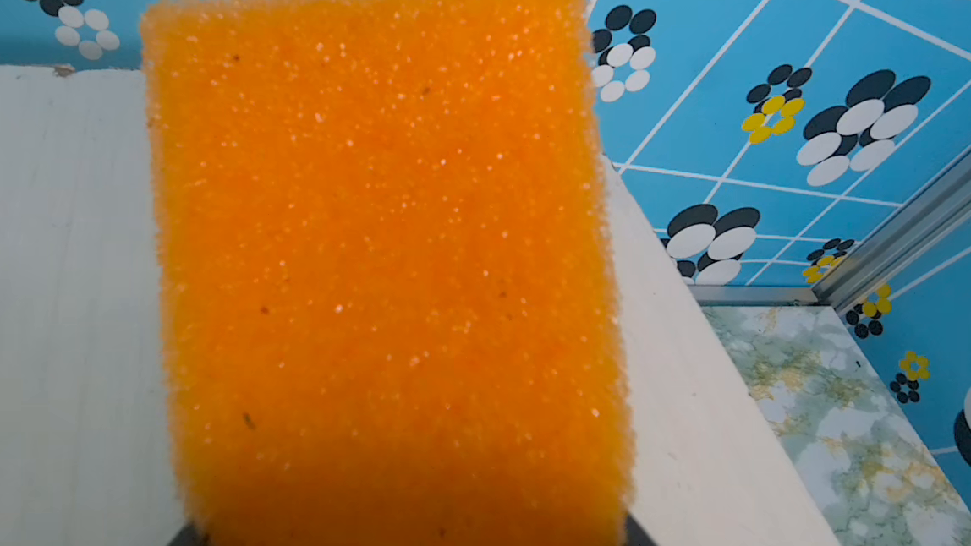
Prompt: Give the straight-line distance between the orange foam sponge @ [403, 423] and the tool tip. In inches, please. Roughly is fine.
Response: 1 in

